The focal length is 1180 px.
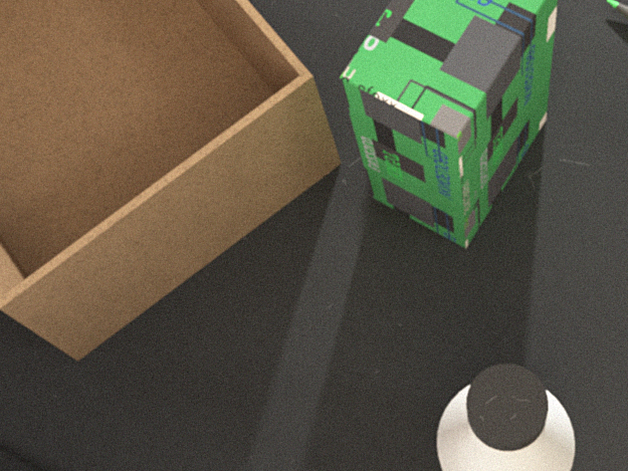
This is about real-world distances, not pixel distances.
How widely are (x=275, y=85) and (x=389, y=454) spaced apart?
23.0cm

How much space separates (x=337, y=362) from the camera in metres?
0.68

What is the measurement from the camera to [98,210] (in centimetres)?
73.4

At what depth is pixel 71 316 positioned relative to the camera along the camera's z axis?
25.76 inches

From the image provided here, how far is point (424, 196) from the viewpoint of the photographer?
0.65 metres

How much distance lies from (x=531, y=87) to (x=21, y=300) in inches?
11.40

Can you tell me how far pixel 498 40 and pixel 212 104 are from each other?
0.24 m

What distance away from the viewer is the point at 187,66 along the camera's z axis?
757 millimetres

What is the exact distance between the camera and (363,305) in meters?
0.69

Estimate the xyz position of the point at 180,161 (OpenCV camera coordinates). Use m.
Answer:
(-0.084, -0.047, 0.737)

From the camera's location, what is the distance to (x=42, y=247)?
73.1 centimetres

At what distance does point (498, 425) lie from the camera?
430 mm

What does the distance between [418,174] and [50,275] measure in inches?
7.80

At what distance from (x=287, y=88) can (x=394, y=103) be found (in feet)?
0.26

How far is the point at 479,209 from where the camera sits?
671 millimetres

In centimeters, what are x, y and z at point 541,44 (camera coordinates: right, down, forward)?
(11.5, -9.7, 59.6)

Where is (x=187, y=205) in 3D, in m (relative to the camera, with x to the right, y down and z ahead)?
(-0.069, -0.016, 0.636)
